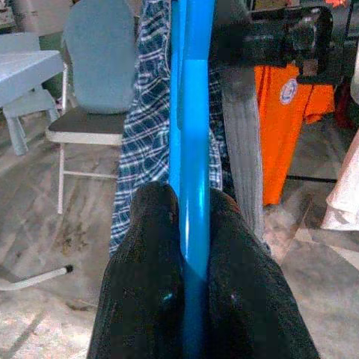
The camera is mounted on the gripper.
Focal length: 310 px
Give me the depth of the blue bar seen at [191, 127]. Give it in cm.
7.9 centimetres or so.
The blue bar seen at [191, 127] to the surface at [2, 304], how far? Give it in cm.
Roughly 109.1 centimetres.
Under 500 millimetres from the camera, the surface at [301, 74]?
yes
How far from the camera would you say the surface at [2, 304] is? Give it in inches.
36.2 inches, roughly.
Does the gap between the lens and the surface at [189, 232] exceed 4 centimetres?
yes
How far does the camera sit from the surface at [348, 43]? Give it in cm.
Maybe 21.1 centimetres.
